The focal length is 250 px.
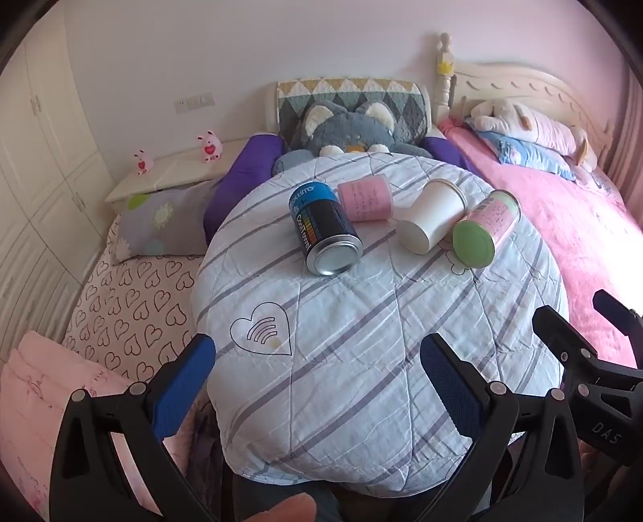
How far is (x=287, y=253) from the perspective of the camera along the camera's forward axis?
319 millimetres

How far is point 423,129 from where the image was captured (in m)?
0.919

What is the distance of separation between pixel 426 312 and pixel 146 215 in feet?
3.812

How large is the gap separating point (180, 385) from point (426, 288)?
26.7 centimetres

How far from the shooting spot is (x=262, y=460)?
0.671 ft

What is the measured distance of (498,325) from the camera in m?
0.223

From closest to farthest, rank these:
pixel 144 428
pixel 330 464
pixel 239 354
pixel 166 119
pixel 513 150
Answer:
1. pixel 144 428
2. pixel 330 464
3. pixel 239 354
4. pixel 513 150
5. pixel 166 119

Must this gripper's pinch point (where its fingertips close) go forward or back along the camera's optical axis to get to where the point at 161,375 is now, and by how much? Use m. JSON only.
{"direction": "back", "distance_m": 0.059}

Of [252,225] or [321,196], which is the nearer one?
[321,196]

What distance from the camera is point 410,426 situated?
17.4cm

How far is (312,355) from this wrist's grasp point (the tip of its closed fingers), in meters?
0.112

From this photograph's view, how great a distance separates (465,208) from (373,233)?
135mm

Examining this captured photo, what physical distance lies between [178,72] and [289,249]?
1.380 meters

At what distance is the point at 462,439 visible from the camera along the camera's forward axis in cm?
15.5

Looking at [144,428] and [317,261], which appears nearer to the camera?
[144,428]

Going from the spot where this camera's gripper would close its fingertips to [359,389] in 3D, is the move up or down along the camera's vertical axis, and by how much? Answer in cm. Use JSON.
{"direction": "down", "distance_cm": 7.9}

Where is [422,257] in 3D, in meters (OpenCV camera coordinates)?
(0.138, -0.008, 0.300)

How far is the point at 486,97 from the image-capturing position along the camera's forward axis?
860mm

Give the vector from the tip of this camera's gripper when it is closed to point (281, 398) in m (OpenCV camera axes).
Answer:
(-0.032, 0.089, 0.073)

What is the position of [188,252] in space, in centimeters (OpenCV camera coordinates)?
(-52.8, -4.8, 93.1)

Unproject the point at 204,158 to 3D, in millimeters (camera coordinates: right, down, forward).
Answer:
(-574, -547, 1099)

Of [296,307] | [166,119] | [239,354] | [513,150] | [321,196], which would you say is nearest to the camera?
[239,354]

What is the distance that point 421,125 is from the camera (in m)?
0.911

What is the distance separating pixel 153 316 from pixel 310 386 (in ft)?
2.701

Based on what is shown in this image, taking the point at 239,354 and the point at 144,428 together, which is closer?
the point at 144,428

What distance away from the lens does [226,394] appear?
0.214 metres

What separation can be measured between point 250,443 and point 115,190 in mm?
1645
